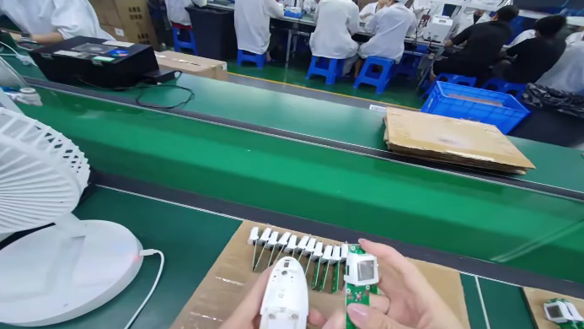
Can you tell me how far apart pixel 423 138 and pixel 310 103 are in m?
0.51

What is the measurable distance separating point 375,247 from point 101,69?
1016 millimetres

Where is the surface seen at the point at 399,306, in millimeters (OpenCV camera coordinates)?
(88, 153, 199)

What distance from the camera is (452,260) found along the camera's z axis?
408 millimetres

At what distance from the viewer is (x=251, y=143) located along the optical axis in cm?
67.4

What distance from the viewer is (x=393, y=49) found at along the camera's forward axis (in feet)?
10.06

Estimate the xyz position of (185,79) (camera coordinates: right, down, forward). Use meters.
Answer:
(-0.420, -0.446, 1.116)

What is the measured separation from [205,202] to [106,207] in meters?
0.18

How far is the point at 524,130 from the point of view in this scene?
5.452 ft

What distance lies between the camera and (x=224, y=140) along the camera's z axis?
67.9 centimetres

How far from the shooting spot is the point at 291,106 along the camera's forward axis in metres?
1.00

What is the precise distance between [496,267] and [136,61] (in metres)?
1.21

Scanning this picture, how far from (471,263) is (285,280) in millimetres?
358

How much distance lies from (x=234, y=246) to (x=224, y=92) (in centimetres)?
84.0

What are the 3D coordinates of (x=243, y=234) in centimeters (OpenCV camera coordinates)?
(-7.5, 14.5, 41.0)

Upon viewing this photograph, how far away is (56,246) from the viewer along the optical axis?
0.38m

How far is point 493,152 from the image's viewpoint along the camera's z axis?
2.168 feet

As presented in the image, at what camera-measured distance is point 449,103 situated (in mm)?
1686
